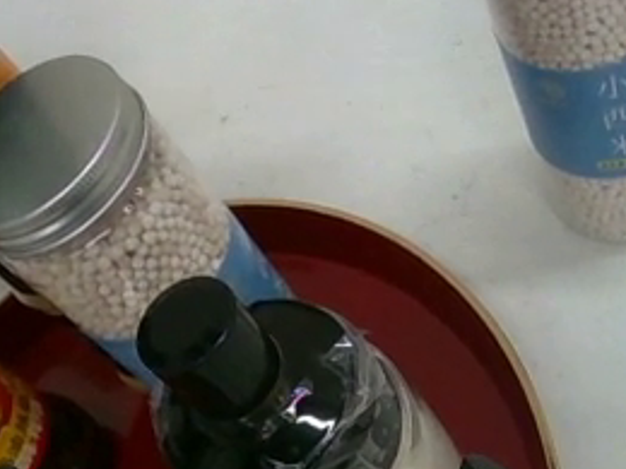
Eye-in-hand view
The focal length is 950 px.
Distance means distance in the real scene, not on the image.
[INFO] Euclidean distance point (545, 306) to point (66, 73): 18 centimetres
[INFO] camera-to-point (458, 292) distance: 32 centimetres
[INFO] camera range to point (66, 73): 26 centimetres
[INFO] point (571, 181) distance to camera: 32 centimetres
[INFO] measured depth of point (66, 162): 24 centimetres
